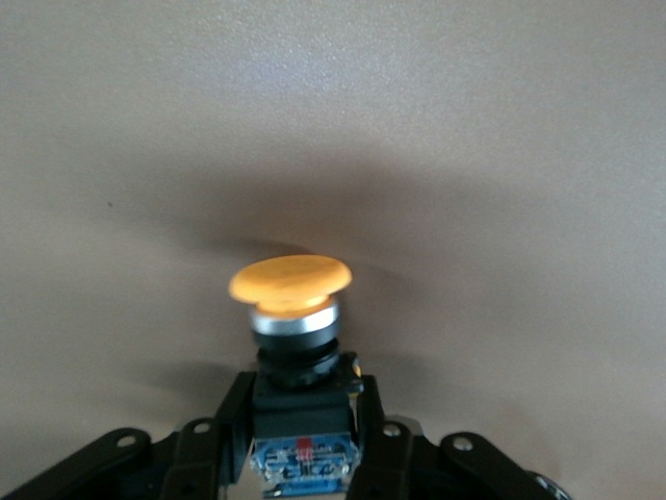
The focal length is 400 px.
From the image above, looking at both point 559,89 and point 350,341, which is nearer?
point 559,89

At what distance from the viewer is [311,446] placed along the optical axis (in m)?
0.131

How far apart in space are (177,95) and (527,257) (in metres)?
0.137

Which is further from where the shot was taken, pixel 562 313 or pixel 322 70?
pixel 562 313

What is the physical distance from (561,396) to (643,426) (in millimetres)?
42

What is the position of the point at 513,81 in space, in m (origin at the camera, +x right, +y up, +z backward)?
(0.059, 0.056, -0.133)

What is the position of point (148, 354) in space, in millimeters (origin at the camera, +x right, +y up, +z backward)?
(-75, -41, -160)

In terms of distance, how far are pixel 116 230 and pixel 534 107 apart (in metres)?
0.153

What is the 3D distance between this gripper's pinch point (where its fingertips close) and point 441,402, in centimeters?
5.6

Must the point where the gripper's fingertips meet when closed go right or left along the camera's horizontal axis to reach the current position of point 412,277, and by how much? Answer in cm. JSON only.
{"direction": "right", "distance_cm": 4.0}

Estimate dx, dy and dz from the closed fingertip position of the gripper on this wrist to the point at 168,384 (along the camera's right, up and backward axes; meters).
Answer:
(-0.058, 0.005, -0.001)

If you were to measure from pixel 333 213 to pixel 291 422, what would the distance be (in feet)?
0.236

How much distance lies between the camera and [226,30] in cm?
12.7

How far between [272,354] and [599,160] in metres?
0.132

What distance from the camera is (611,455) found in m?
0.179

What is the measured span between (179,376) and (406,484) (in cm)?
10.9

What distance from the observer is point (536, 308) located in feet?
0.516

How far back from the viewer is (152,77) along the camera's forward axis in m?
0.131

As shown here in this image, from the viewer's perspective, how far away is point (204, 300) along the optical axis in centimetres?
15.4

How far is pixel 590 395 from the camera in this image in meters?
0.170

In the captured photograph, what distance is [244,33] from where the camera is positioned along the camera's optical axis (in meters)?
0.128

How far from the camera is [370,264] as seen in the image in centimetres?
15.1

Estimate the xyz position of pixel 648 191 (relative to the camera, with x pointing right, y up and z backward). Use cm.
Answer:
(11.3, 2.2, -14.4)

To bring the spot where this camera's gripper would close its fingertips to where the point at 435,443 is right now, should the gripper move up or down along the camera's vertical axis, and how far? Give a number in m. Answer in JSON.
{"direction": "down", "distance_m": 0.024}
